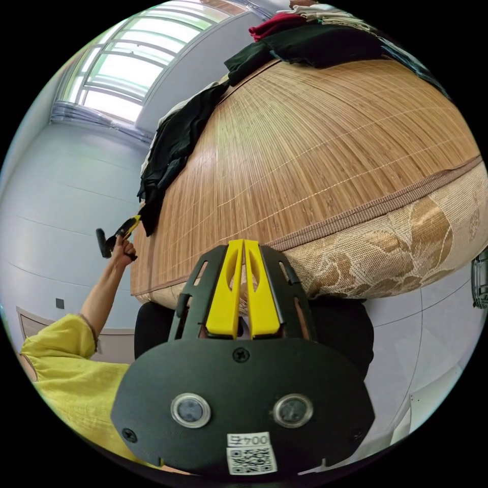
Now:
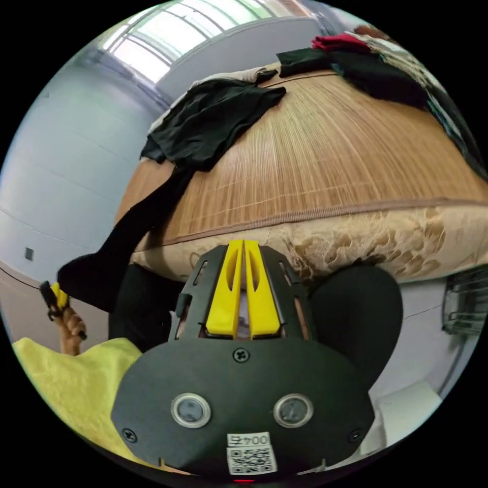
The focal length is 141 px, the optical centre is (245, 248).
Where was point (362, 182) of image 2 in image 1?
[295, 197]
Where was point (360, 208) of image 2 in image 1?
[291, 238]
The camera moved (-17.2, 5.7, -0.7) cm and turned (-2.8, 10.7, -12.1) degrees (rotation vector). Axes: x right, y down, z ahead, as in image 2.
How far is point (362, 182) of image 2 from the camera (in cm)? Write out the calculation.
Same point in image 1: (295, 197)
Lens distortion: too large to triangulate
Depth by eye: about 19.5 cm
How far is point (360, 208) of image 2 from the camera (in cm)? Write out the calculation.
Same point in image 1: (291, 238)
Lens distortion: too large to triangulate
Depth by eye: about 19.3 cm
